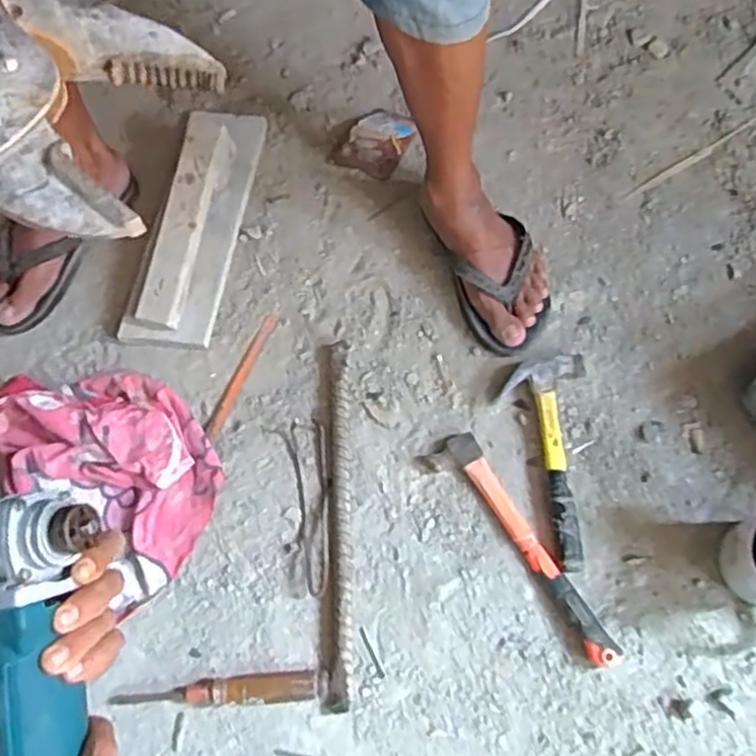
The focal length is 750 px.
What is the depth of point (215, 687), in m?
0.683
